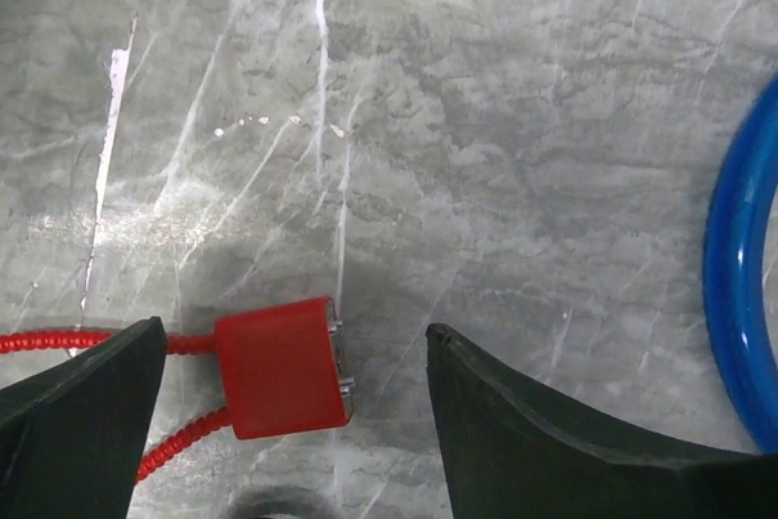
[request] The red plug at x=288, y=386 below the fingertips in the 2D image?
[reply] Yes.
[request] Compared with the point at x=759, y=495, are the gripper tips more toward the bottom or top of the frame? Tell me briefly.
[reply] The gripper tips are closer to the top edge than the point at x=759, y=495.
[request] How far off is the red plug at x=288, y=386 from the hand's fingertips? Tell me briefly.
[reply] Distance from the claw tips to the red plug at x=288, y=386 is estimated at 1.4 centimeters.
